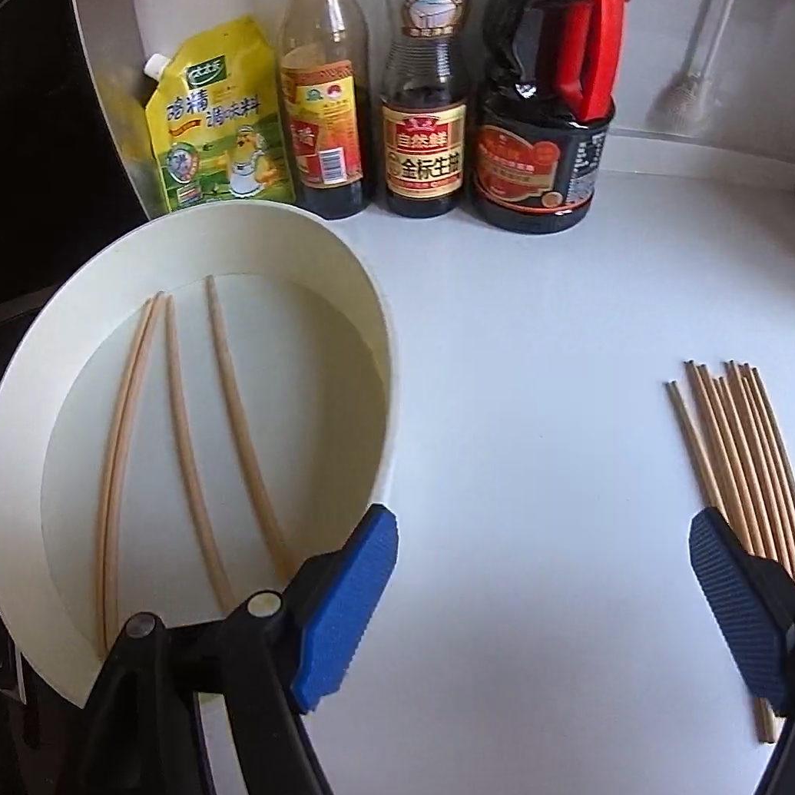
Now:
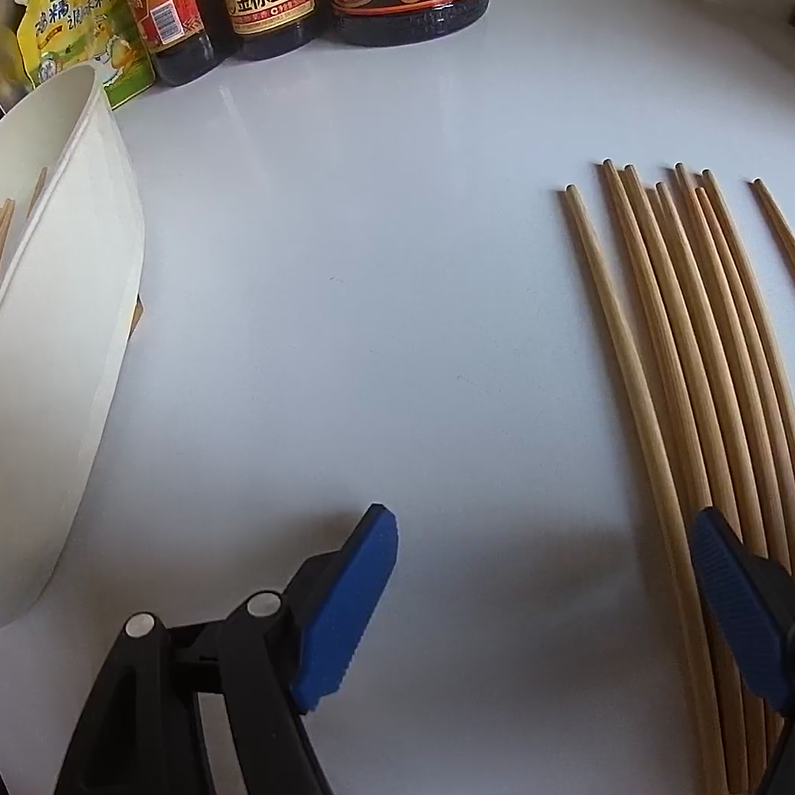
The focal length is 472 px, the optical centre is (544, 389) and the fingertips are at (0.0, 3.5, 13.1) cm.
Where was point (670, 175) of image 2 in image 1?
[726, 369]
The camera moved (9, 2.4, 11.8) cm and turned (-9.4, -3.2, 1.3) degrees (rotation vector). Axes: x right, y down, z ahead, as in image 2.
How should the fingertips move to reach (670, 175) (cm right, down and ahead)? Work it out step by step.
In image 1: (726, 369)
Lens distortion: too large to triangulate
Depth by eye ≈ 18.3 cm
Right of the camera ≈ 5.4 cm
Down from the camera ≈ -9.2 cm
Offset = (right, down, depth) - fingertips = (5.4, -9.2, 18.3) - (0.0, 3.5, 13.1) = (5.4, -12.7, 5.2) cm
Between the fingers? no
